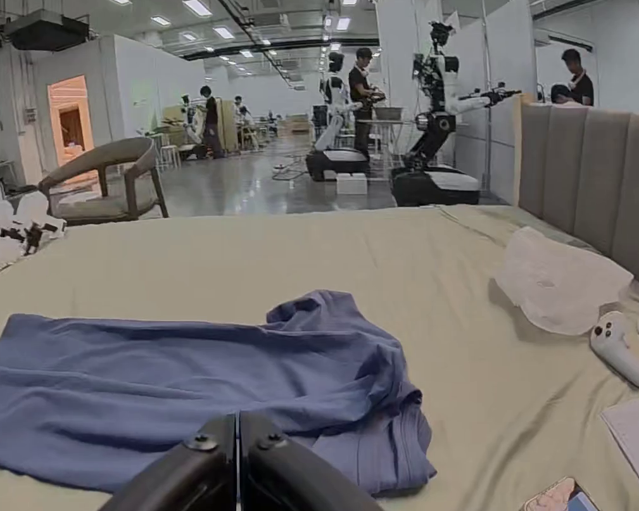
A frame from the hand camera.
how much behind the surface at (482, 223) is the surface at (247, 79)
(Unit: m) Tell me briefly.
Close to 6.28 m.

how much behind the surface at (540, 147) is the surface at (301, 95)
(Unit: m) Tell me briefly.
Close to 6.53 m.

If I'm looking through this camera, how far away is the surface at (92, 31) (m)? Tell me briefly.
The depth is 5.64 m.

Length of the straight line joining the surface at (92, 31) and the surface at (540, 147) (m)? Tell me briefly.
8.39 m

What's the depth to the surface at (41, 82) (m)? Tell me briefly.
5.53 m or so.

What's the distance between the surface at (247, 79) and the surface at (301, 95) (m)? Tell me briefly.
I get 1.26 m.

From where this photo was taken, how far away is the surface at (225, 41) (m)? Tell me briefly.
That's 7.11 m.

